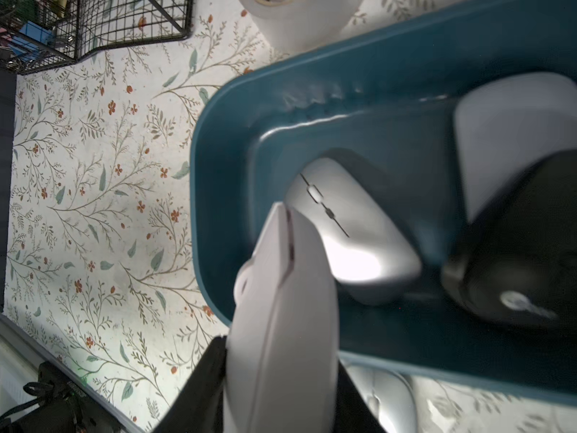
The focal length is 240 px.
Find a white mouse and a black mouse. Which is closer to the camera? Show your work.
White mouse: at (375, 262), depth: about 16.5 cm
Black mouse: at (536, 266), depth: about 11.0 cm
Comparison: 11.0 < 16.5
Answer: black mouse
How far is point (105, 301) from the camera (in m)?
0.33
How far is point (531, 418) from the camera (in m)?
0.15
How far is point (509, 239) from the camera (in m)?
0.11
